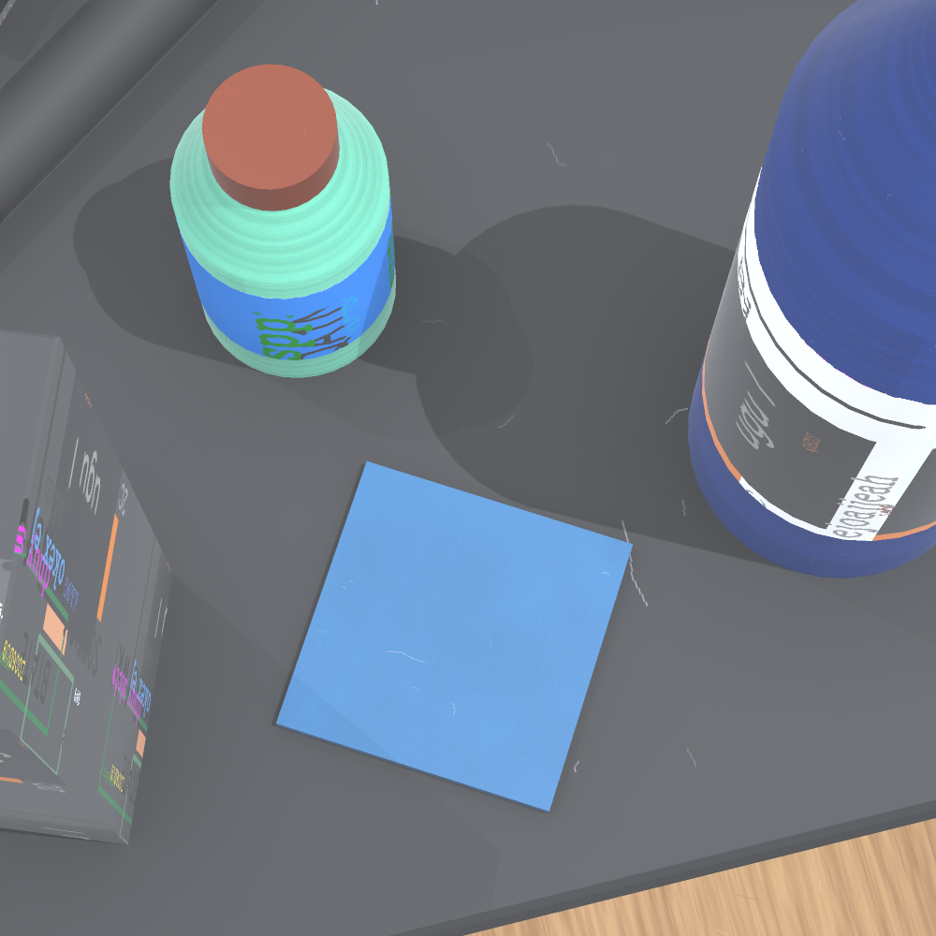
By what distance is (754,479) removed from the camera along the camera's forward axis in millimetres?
589

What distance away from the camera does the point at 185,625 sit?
0.632 metres

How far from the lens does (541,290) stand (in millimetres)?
657

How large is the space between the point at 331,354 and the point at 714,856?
0.158 meters

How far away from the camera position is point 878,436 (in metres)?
0.518

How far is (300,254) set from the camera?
22.66 inches

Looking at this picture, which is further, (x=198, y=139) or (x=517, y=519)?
(x=517, y=519)

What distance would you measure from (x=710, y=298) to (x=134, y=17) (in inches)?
6.56

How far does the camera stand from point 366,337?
2.109ft

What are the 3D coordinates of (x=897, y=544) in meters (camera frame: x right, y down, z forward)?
(0.104, 0.018, 0.606)

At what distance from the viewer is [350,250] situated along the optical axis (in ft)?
1.907

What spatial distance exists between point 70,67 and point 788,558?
22.2cm

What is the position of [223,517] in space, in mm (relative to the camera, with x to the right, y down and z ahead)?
(-62, 13, 640)

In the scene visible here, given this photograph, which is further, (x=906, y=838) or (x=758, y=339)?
(x=906, y=838)

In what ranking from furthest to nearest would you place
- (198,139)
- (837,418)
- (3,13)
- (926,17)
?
1. (3,13)
2. (198,139)
3. (837,418)
4. (926,17)

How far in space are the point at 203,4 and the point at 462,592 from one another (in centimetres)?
17.0

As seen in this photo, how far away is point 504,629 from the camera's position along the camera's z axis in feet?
2.062

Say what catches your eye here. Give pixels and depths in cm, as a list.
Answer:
- bottle (286, 222): 56.9 cm
